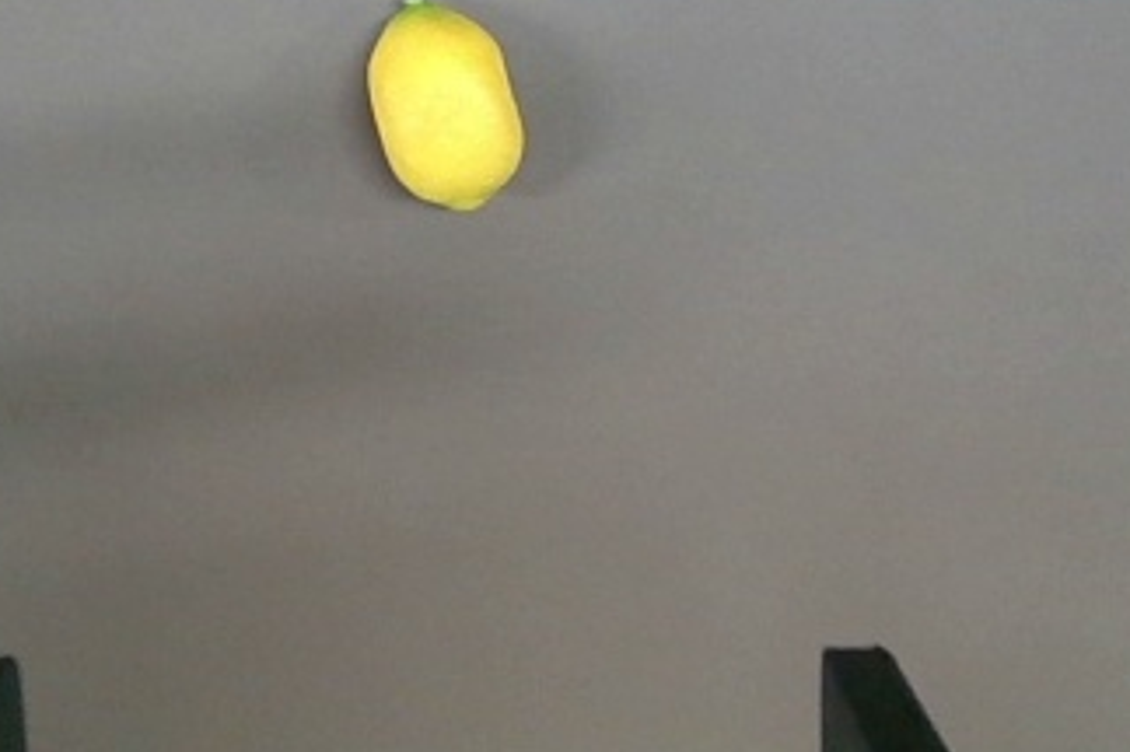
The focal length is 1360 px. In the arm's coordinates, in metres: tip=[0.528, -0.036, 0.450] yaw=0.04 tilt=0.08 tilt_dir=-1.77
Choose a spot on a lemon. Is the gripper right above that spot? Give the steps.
Lemon: pixel (442, 92)
Spot straight below the gripper: (498, 135)
Gap right in the image ~ -0.022 m
Gap up in the image ~ 0.018 m
Image right, in the arm's axes = (cos(yaw), sin(yaw)) = (cos(0.04), sin(0.04)) = (0.999, 0.040)
Image up, in the arm's axes = (-sin(yaw), cos(yaw)) = (-0.040, 0.999)
Move = gap right * image right + gap up * image up = -0.022 * (0.999, 0.040) + 0.018 * (-0.040, 0.999) = (-0.023, 0.017) m
New position = tip + move = (0.528, -0.036) + (-0.023, 0.017) = (0.505, -0.019) m
Distance to move = sqrt((-0.023)**2 + 0.017**2) = 0.029 m
Lined up (within 0.02 m)? 0.029 >= 0.02, so no
